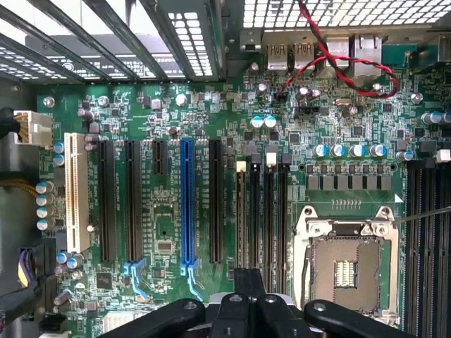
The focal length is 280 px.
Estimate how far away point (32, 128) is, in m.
0.187
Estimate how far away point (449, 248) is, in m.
0.202
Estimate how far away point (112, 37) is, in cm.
13.5
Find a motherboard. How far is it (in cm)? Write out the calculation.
Position in the image: (177, 184)
Endpoints: (38, 198), (408, 186)
Size in the image = √((408 - 38)² + (198 - 186)²) = 370 px
True size ≈ 27.3 cm
Distance = focal length × true size / size in the image = 280 × 27.3 / 370 = 20.7 cm
